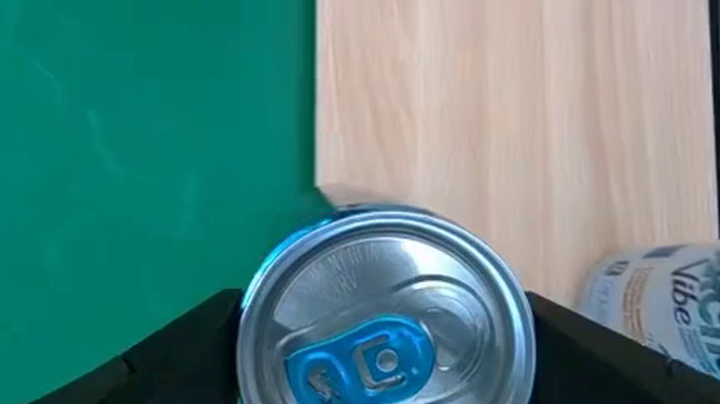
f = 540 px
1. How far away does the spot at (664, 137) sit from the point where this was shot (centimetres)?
27.2 cm from the camera.
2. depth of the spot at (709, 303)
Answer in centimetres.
About 18.0 cm.
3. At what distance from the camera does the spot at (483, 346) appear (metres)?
Its depth is about 0.089 m.
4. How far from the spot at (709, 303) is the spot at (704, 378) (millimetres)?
129 mm
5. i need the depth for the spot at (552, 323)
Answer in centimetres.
The camera is 9.0 cm from the spot at (552, 323).
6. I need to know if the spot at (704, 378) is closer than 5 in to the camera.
Yes.
